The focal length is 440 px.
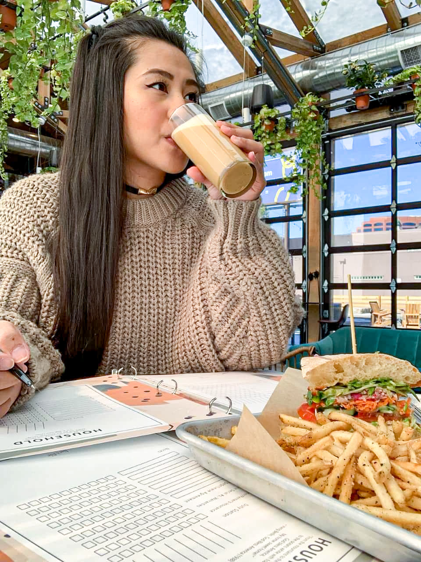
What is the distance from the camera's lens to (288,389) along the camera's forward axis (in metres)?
0.76

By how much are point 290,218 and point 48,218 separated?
6.68 m

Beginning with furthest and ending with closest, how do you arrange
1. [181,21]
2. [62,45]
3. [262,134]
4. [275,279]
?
[262,134], [181,21], [62,45], [275,279]

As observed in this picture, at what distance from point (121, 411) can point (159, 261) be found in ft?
2.36

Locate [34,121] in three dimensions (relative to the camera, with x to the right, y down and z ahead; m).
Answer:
(-1.01, -0.92, 2.55)

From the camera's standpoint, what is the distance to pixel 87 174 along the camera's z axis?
4.42ft

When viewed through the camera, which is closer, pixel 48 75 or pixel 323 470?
pixel 323 470

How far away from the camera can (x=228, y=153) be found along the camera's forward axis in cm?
98

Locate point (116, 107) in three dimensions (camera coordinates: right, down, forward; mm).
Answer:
(-277, -513, 1313)

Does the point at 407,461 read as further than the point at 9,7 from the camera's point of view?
No

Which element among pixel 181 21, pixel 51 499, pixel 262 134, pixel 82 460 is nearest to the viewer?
pixel 51 499

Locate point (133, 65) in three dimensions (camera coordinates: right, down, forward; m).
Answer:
(-0.23, -0.64, 1.32)

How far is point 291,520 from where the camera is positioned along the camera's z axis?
1.29 feet

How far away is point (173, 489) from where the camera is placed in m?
0.46

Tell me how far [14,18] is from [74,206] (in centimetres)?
201

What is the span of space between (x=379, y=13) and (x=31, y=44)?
16.7 feet

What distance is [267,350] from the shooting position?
1.26 meters

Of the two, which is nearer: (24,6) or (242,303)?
(242,303)

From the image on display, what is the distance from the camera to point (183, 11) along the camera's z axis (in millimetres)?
2570

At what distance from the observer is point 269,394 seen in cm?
93

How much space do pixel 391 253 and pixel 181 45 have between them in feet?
19.4

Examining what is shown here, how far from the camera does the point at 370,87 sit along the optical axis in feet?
19.1

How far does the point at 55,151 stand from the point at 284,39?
3314mm
